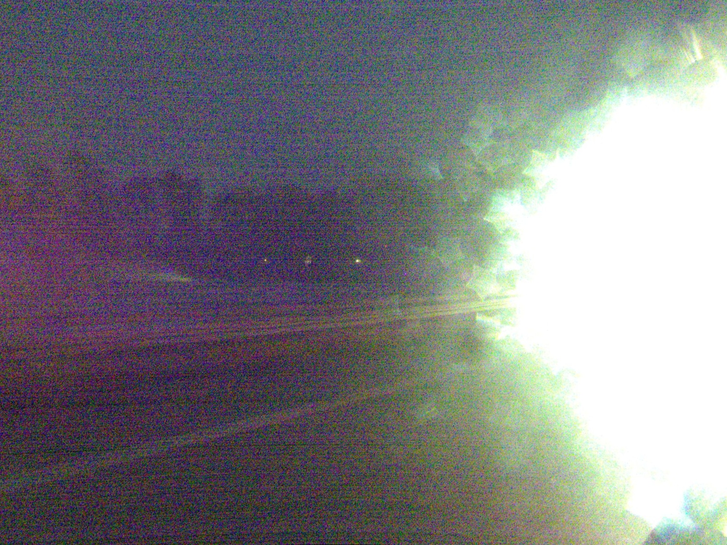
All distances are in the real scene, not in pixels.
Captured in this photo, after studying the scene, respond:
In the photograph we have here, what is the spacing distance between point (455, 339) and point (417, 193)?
12419 millimetres

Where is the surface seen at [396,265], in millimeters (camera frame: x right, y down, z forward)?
(1487, -290, 20500)

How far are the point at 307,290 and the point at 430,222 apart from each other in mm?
52281

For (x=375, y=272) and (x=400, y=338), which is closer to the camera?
(x=400, y=338)

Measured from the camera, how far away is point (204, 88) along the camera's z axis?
1.39 m

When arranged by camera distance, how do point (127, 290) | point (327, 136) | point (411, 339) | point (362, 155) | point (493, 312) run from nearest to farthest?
point (327, 136)
point (362, 155)
point (411, 339)
point (493, 312)
point (127, 290)

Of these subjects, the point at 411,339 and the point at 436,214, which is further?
the point at 436,214

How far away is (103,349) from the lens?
6479mm

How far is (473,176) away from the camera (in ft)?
161

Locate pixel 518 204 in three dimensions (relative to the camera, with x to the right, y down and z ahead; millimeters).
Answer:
(8855, -3730, 26318)

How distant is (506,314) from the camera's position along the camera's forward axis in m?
14.5

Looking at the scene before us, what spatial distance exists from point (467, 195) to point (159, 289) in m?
44.0

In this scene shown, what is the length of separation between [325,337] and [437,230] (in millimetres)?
12205

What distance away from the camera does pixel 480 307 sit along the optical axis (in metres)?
13.3

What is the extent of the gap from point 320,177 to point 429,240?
18.4 meters

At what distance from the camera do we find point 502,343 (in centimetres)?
997

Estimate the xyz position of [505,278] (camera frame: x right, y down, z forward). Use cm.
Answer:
(852, 32, 2775)

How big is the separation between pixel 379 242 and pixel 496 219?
10340 mm

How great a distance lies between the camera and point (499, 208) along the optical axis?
90.8 ft

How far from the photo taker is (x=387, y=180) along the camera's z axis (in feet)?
72.5

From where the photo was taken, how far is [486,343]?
986cm

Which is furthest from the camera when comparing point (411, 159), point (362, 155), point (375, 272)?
point (375, 272)
